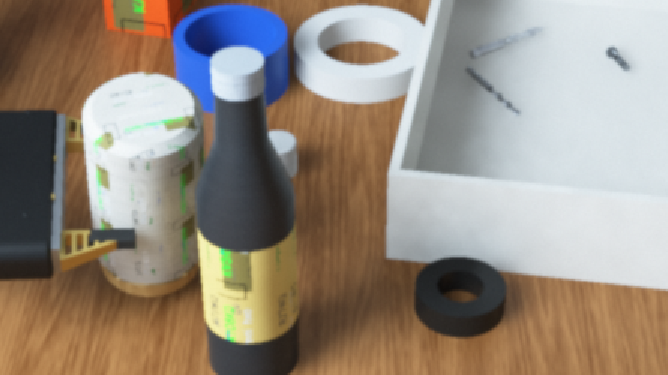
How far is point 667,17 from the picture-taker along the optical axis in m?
1.269

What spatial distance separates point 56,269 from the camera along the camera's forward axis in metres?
0.903

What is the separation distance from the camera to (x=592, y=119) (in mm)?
1146

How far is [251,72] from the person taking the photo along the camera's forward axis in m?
0.790

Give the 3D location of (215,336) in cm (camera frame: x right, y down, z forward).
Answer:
(-7.5, 9.5, 90.4)

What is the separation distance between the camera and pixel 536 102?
45.88 inches

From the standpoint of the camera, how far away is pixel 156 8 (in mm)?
1237

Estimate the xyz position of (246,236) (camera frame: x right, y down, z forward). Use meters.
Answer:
(-0.051, 0.029, 0.840)

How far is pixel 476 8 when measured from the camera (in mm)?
1284

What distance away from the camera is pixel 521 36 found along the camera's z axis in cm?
123.6

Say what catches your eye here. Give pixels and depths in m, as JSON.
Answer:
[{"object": "jar", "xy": [146, 179], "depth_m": 0.882}, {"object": "bottle", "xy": [246, 233], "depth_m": 0.838}]
